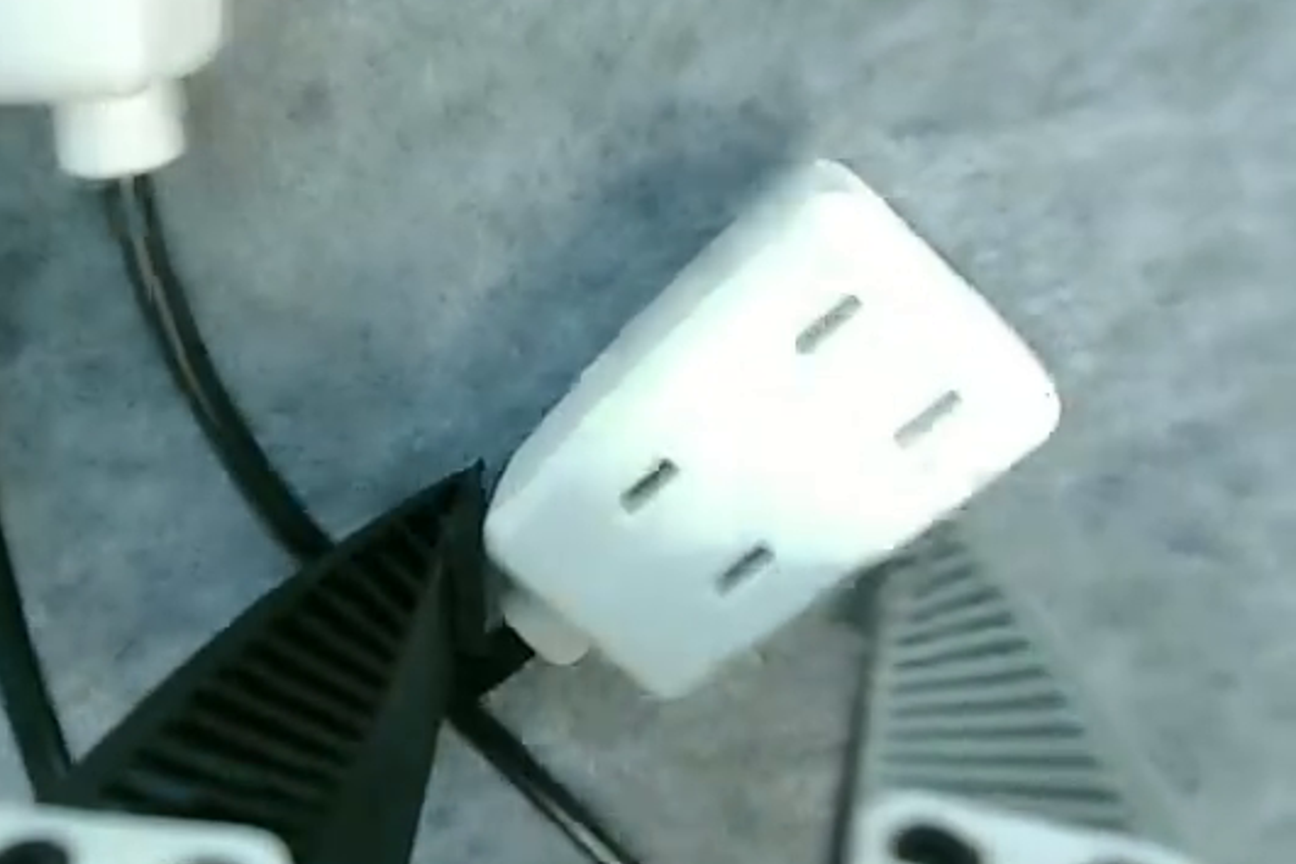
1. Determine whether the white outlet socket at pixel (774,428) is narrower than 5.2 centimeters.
yes
